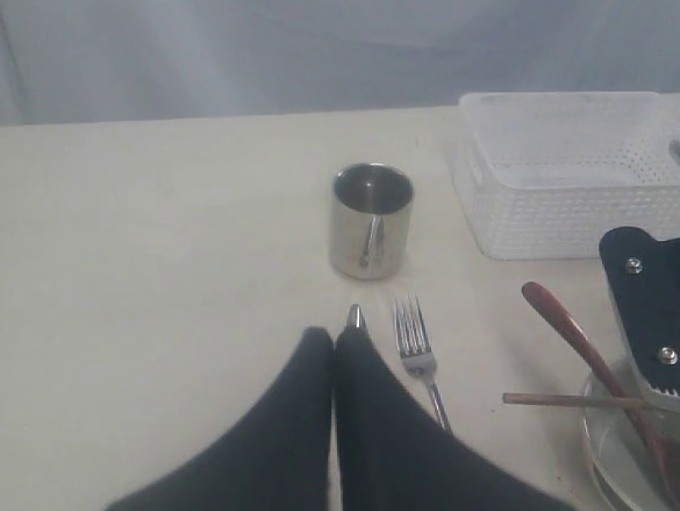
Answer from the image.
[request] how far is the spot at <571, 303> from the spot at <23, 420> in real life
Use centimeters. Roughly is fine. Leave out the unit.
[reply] 42
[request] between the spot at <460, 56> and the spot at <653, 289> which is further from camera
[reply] spot at <460, 56>
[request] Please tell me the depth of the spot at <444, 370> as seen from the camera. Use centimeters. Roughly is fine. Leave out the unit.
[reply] 43
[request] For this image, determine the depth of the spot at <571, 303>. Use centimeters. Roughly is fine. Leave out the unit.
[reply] 49
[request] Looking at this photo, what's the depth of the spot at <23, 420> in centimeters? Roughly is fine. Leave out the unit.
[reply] 39
